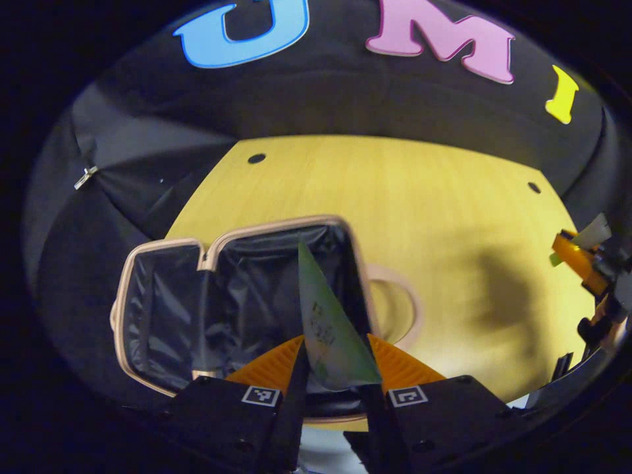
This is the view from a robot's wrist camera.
**Give me the depth of pixel 238,153. Use inches.**
24.2 in

**Can you tell me whether the wide green-and-white cream tube @ 324,322 or the yellow desk @ 442,197 is closer to the camera?**
The wide green-and-white cream tube

**Pixel 237,332 — depth? Use inches.**
10.9 in

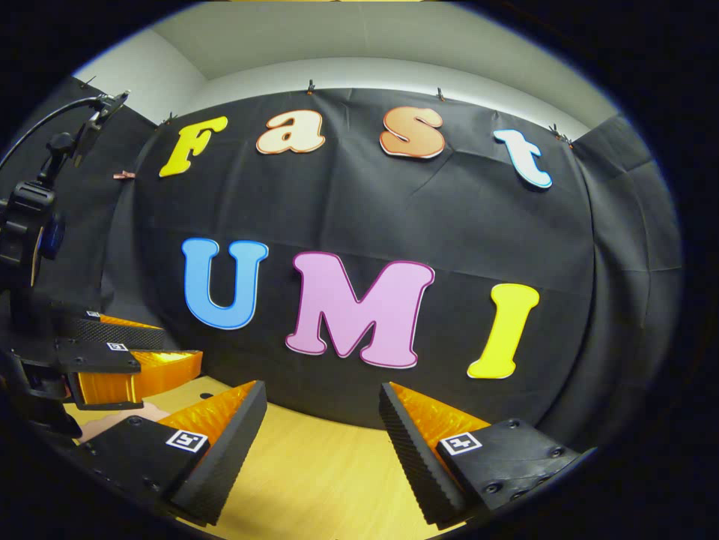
**Give me the depth of pixel 228,415. Use inches.**
3.4 in

**Can you tell me whether pixel 527,329 or pixel 192,282 is closer to the camera?**
Pixel 527,329

**Pixel 263,212 — depth? Use inches.**
26.7 in

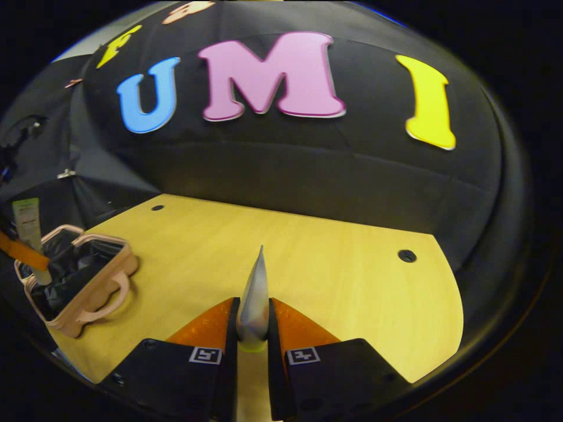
**Give me the depth of pixel 177,286. Use inches.**
12.2 in

**Can you tell me whether the slim pale tube @ 255,299 or pixel 338,191 is closer to the camera?**
The slim pale tube @ 255,299

**Pixel 308,293 — depth? Use inches.**
12.8 in

